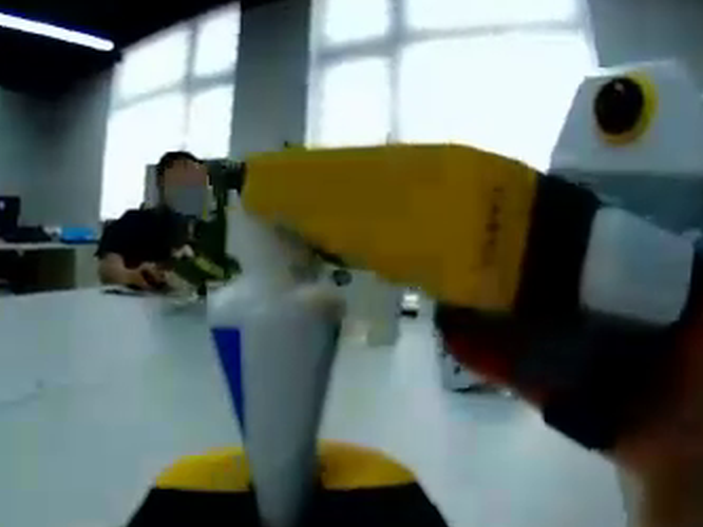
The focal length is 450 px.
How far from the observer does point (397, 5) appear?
7.875 feet

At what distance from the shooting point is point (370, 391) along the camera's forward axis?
0.54 m

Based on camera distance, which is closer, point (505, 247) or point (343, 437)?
point (505, 247)

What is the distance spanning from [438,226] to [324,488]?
0.197 feet

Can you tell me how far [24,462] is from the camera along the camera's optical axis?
0.26m

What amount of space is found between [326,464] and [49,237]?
3.45 m

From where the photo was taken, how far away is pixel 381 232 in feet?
0.21

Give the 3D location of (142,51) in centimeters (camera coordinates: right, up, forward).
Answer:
(-190.2, 199.8, 344.7)

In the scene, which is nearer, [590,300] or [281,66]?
[590,300]

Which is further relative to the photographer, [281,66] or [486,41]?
[281,66]

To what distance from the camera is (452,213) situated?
0.06 metres

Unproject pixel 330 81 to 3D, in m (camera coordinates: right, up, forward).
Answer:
(-0.112, 1.165, 2.656)

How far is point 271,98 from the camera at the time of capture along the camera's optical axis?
2.78 m

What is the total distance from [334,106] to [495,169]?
276.9 centimetres

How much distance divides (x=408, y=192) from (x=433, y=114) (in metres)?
2.48

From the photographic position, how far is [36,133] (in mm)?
4059

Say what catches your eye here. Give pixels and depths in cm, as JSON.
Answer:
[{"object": "white toothpaste tube", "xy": [288, 382], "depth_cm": 7.6}]

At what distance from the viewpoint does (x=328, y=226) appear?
6.6cm
